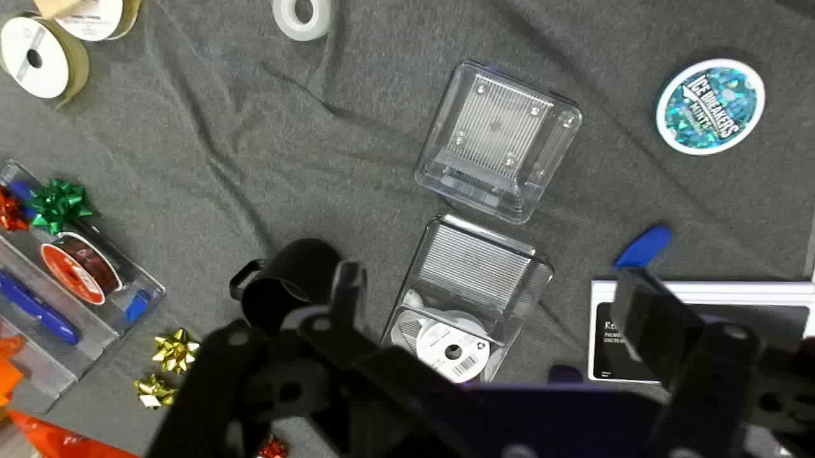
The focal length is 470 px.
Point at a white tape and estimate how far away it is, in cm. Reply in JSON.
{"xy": [300, 32], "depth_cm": 43.9}
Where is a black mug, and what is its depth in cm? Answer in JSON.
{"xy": [306, 260], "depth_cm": 49.9}
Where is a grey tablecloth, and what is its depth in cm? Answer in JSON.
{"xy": [356, 153], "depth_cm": 49.3}
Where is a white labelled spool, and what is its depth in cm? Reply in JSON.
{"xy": [439, 346], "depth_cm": 55.2}
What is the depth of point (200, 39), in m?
0.48
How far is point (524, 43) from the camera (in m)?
0.41
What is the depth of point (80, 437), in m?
0.84
